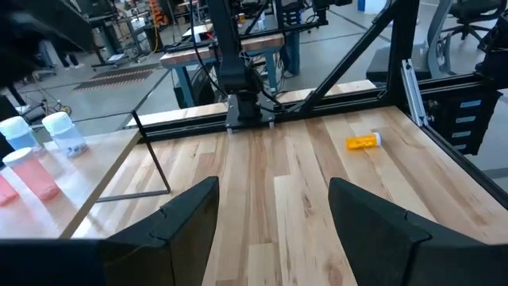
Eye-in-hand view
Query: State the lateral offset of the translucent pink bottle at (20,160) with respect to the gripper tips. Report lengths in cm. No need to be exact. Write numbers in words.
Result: left by twenty-six centimetres
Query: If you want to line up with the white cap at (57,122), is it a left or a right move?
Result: left
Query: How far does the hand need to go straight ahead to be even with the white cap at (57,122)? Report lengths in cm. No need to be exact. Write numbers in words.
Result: twenty-five centimetres
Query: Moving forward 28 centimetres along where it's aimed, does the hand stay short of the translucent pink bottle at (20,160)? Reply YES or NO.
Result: NO
